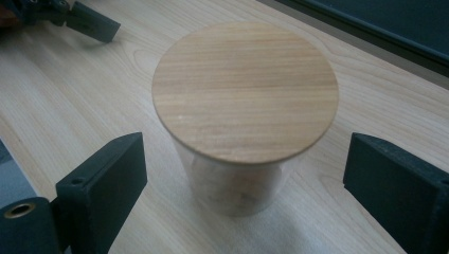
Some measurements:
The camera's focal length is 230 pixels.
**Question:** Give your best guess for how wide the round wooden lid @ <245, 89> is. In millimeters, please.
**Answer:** 52

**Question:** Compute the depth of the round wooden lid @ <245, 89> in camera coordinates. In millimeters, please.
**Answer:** 66

